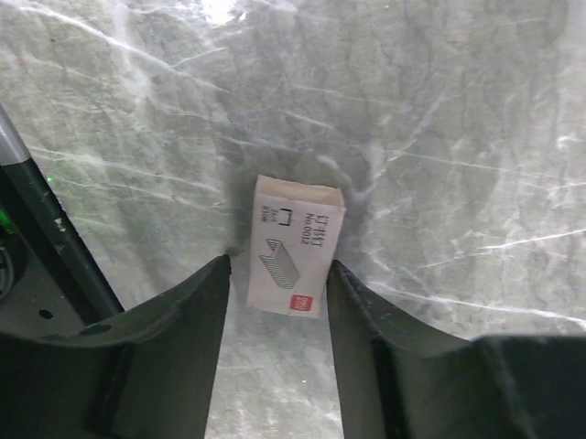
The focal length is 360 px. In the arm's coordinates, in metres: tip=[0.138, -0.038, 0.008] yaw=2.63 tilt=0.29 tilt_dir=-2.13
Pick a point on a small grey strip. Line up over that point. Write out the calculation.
Small grey strip: pixel (15, 153)
Going straight down, the gripper lands at: (277, 264)
Error right in the image ≈ -0.095 m
Error up in the image ≈ 0.046 m
Image right, in the arm's axes = (cos(yaw), sin(yaw)) = (cos(2.63), sin(2.63)) = (-0.872, 0.490)
Image up, in the arm's axes = (-sin(yaw), cos(yaw)) = (-0.490, -0.872)
Move = error right * image right + error up * image up = -0.095 * (-0.872, 0.490) + 0.046 * (-0.490, -0.872) = (0.060, -0.087) m
Goal = tip + move = (0.138, -0.038) + (0.060, -0.087) = (0.198, -0.125) m
Length of the move = sqrt(0.060^2 + (-0.087)^2) = 0.106 m
Lined up already (within 0.02 m)? 0.106 >= 0.02, so no
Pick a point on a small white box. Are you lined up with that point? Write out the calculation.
Small white box: pixel (298, 217)
Going straight down, the gripper lands at: (277, 264)
Error right in the image ≈ 0.008 m
Error up in the image ≈ 0.031 m
Image right, in the arm's axes = (cos(yaw), sin(yaw)) = (cos(2.63), sin(2.63)) = (-0.872, 0.490)
Image up, in the arm's axes = (-sin(yaw), cos(yaw)) = (-0.490, -0.872)
Move = error right * image right + error up * image up = 0.008 * (-0.872, 0.490) + 0.031 * (-0.490, -0.872) = (-0.022, -0.023) m
Goal = tip + move = (0.138, -0.038) + (-0.022, -0.023) = (0.116, -0.061) m
Length of the move = sqrt((-0.022)^2 + (-0.023)^2) = 0.032 m
Lined up (within 0.02 m)? 0.032 >= 0.02, so no
